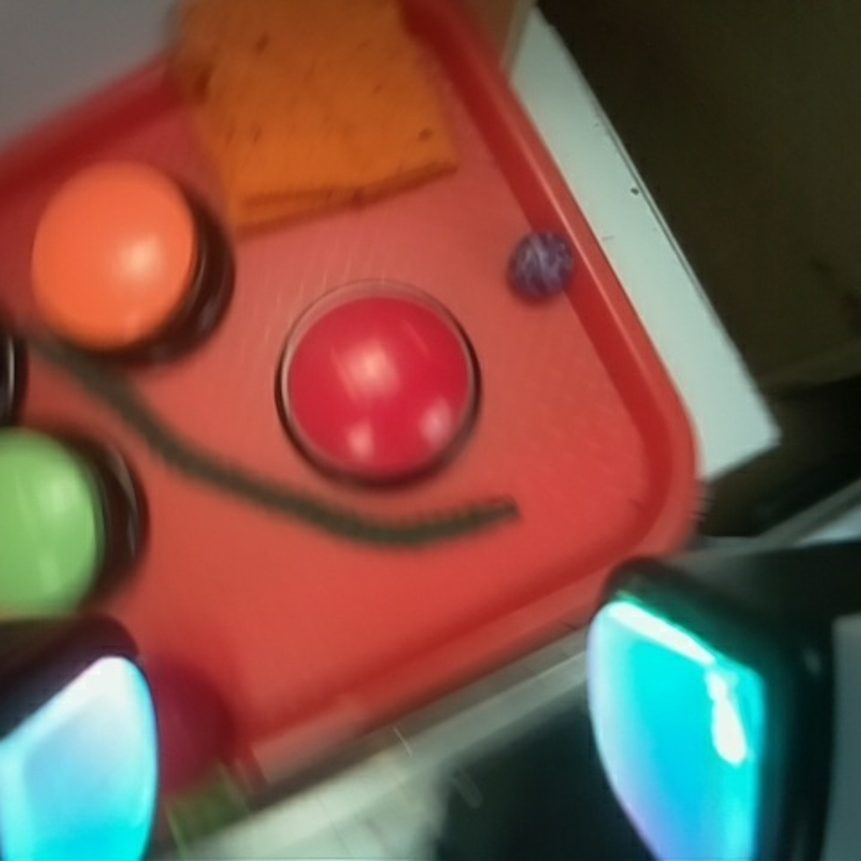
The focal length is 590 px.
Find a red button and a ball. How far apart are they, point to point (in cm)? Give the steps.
Red button: pixel (375, 382), depth ≈ 23.5 cm
Ball: pixel (542, 268), depth ≈ 24.0 cm
Gap across the image ≈ 8.3 cm
Depth gap = 24.0 − 23.5 = 0.5 cm
Straight-line distance = √(gap across the image² + depth gap²) = √(8.3² + 0.5²) = 8.3 cm
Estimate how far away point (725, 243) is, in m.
0.303
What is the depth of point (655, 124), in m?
0.297
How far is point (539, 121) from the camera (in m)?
0.275
